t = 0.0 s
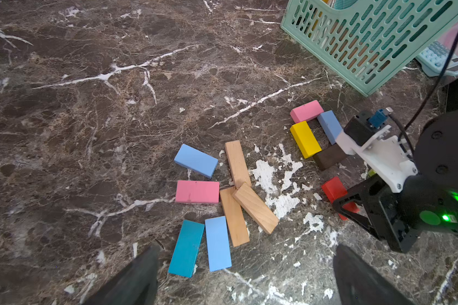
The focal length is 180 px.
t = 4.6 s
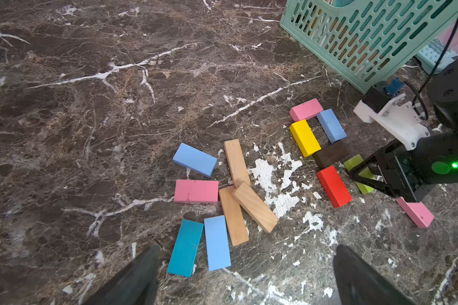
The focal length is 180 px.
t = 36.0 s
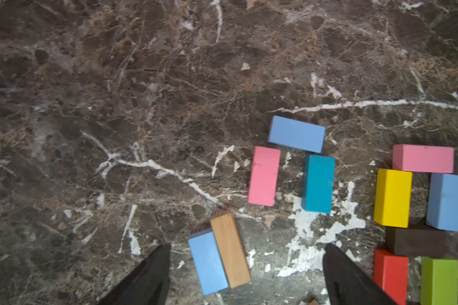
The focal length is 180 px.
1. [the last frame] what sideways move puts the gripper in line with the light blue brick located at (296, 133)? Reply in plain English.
2.2 inches to the right, more or less.
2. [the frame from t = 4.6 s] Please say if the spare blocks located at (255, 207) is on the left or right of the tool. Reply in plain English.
Right, that's it.
